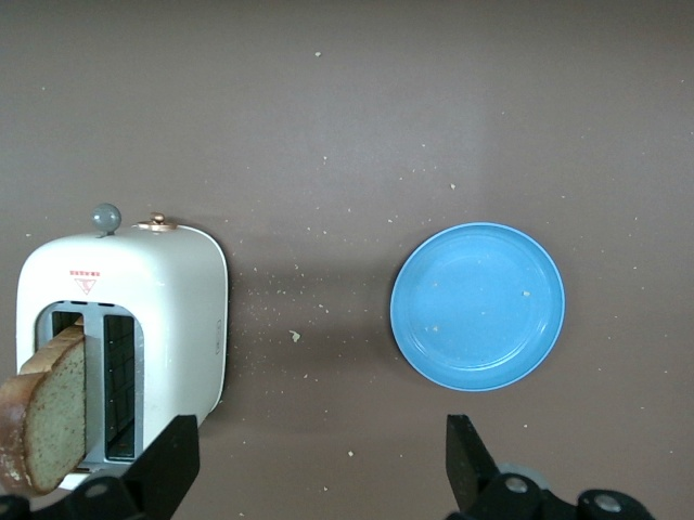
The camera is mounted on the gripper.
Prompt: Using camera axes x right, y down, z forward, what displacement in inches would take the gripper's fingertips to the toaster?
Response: (-6.0, -1.8, 6.6)

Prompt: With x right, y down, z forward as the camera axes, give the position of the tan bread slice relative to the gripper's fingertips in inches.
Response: (-8.1, 1.3, 5.0)

